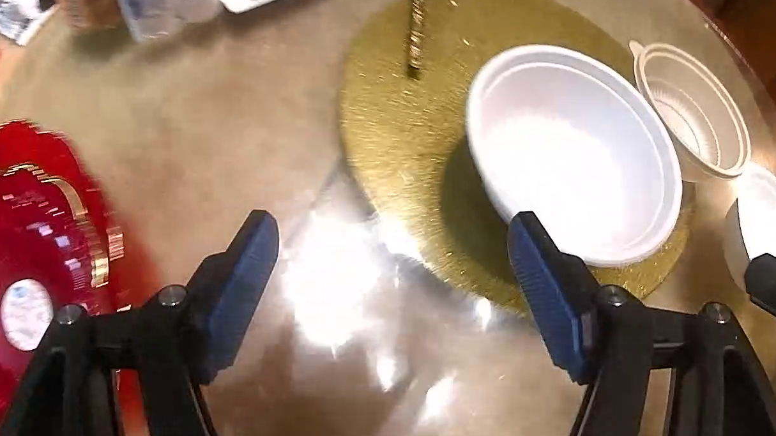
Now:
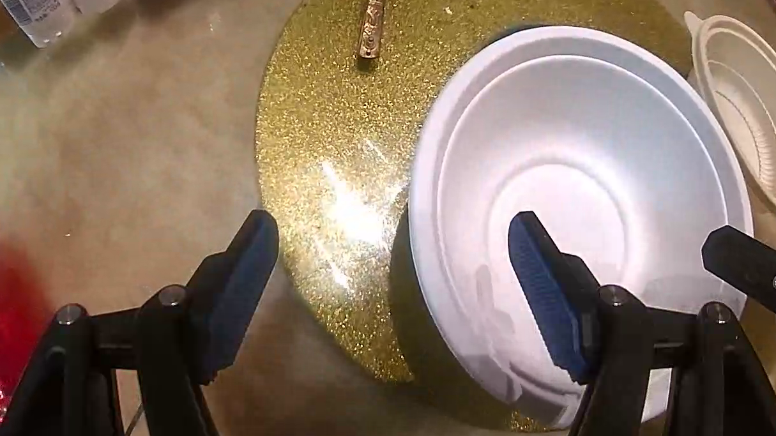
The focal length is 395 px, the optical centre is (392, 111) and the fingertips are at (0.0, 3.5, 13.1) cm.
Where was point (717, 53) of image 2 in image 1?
[660, 72]
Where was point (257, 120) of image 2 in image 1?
[340, 104]
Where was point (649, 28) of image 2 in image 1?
[609, 54]
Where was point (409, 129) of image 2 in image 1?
[446, 114]
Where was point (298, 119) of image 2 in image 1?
[368, 105]
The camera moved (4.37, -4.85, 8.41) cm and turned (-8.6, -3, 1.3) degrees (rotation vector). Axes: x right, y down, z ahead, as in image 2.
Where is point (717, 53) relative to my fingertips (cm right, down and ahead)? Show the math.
In image 1: (660, 72)
Lens distortion: too large to triangulate
Estimated depth ~ 20.3 cm
Right of the camera ~ 22.6 cm
Down from the camera ~ -4.1 cm
Offset = (right, down, depth) - fingertips = (22.6, -4.1, 20.3) - (0.0, 3.5, 13.1) = (22.6, -7.6, 7.2) cm
Between the fingers? no
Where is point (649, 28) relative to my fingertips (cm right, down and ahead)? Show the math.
In image 1: (609, 54)
Lens distortion: too large to triangulate
Estimated depth ~ 24.9 cm
Right of the camera ~ 19.6 cm
Down from the camera ~ -6.3 cm
Offset = (right, down, depth) - fingertips = (19.6, -6.3, 24.9) - (0.0, 3.5, 13.1) = (19.6, -9.8, 11.8) cm
Between the fingers? no
